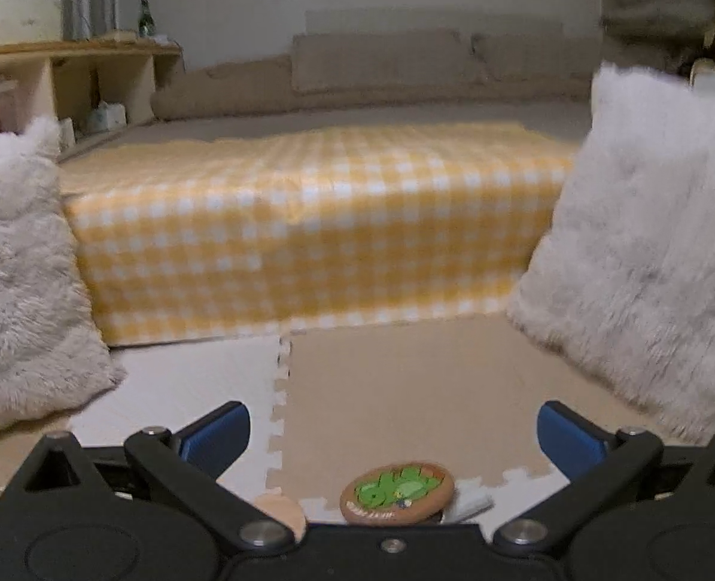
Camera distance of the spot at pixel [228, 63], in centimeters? 159.3 cm.
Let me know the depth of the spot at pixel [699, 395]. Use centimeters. Close to 33.2 cm.
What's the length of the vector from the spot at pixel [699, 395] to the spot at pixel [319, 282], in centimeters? Around 46.5 cm, point to point.
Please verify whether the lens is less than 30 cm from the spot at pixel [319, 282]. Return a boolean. false
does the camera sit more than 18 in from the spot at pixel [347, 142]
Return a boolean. true
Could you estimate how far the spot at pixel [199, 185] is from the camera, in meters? The depth is 0.515 m.
